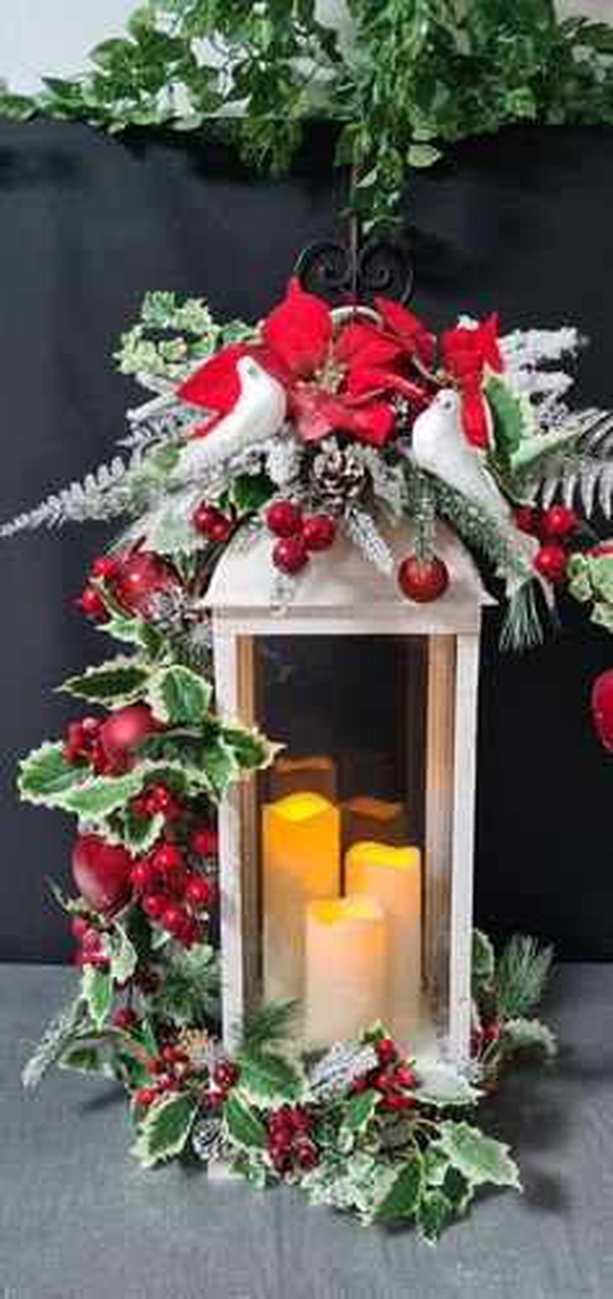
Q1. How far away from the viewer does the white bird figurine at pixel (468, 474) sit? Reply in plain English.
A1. Measured from the camera, the white bird figurine at pixel (468, 474) is 5.0 ft away.

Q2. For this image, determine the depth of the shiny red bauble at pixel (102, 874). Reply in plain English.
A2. The image puts the shiny red bauble at pixel (102, 874) at a depth of 5.3 ft.

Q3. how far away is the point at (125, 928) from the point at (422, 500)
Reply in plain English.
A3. Measured in 3D, the distance from the point at (422, 500) to the point at (125, 928) is 1.4 ft.

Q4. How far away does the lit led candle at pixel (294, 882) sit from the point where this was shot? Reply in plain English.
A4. Seen from the camera, the lit led candle at pixel (294, 882) lies at a depth of 5.5 ft.

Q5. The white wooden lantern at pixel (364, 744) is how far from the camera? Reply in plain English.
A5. From the viewpoint of this photo, the white wooden lantern at pixel (364, 744) is 5.4 ft away.

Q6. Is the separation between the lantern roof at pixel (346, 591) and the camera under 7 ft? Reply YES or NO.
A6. YES

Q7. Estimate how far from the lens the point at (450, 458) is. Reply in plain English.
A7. The point at (450, 458) appears at a camera distance of 4.9 ft.

